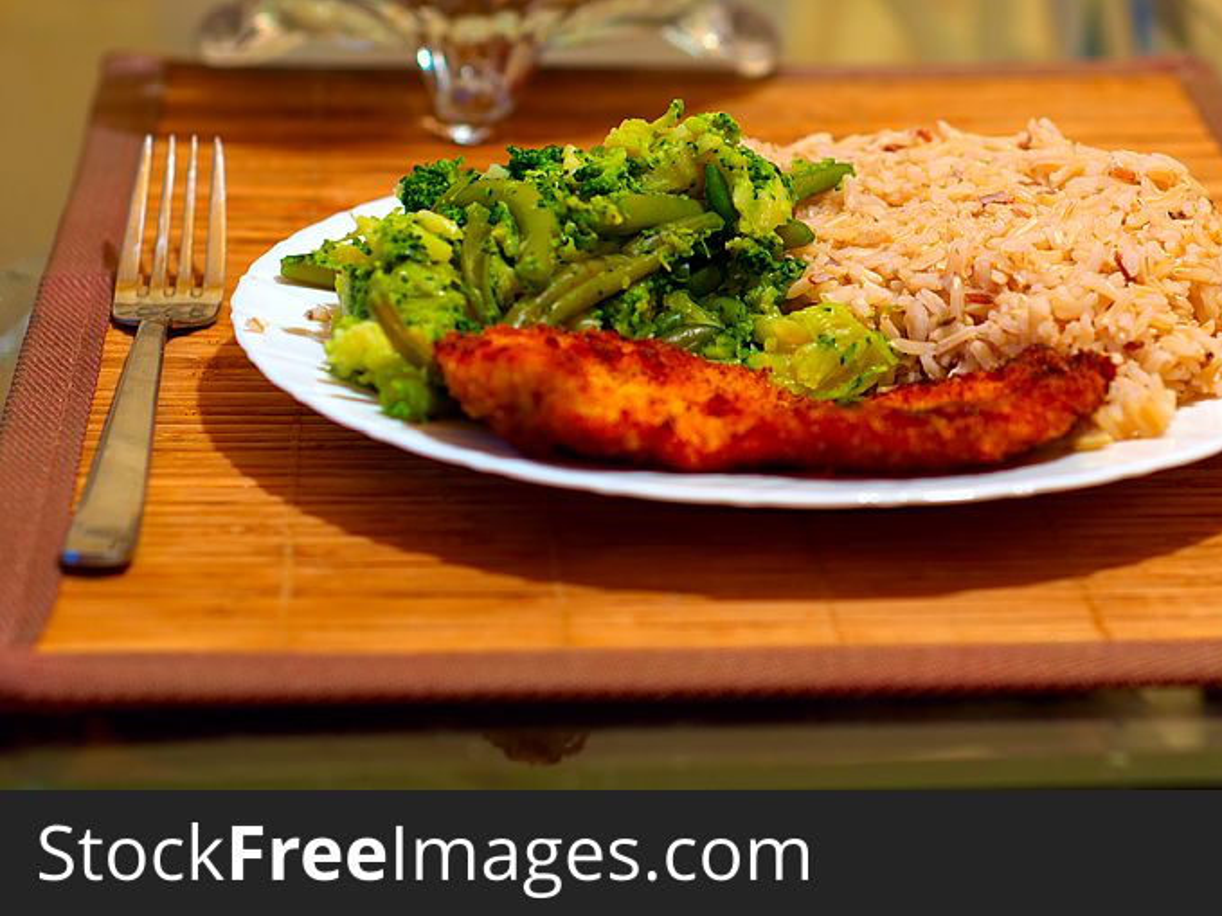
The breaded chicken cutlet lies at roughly 68.3 centimeters from the camera.
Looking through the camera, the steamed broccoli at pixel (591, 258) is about 73.7 centimeters away.
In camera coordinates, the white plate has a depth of 67.9 centimeters.
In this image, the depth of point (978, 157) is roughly 81.0 centimeters.
